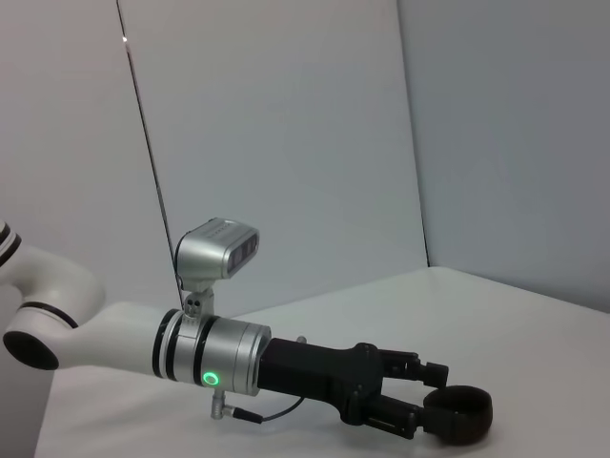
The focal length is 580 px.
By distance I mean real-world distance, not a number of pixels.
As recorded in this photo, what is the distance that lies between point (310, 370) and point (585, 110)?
0.42m

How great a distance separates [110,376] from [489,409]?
0.45 meters

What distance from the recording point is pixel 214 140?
795 mm

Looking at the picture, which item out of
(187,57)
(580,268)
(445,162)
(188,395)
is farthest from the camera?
(445,162)

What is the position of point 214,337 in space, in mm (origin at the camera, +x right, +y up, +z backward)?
(-75, -83, -447)

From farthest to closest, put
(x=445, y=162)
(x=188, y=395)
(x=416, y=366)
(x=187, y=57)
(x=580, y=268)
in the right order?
(x=445, y=162)
(x=187, y=57)
(x=580, y=268)
(x=188, y=395)
(x=416, y=366)

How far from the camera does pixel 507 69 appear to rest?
0.70 m

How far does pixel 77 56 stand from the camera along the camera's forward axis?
71.8cm

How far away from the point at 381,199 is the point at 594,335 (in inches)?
15.40

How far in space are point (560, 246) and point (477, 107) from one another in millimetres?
210

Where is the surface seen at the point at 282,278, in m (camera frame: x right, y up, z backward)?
(-0.043, -0.072, -0.864)

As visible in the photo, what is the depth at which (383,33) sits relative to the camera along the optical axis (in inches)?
33.74

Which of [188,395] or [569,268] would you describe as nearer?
[188,395]

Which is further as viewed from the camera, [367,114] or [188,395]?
[367,114]

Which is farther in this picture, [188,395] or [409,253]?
[409,253]

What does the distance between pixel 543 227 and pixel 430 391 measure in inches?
11.81

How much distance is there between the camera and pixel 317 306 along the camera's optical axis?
2.730 ft

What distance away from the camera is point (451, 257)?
2.953 ft

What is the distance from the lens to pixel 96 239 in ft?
2.50

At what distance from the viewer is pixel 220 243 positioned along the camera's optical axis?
43.1cm

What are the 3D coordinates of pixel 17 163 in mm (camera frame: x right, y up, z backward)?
(-359, 82, -714)

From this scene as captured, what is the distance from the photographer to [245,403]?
0.56 m

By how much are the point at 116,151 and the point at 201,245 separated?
1.261 feet
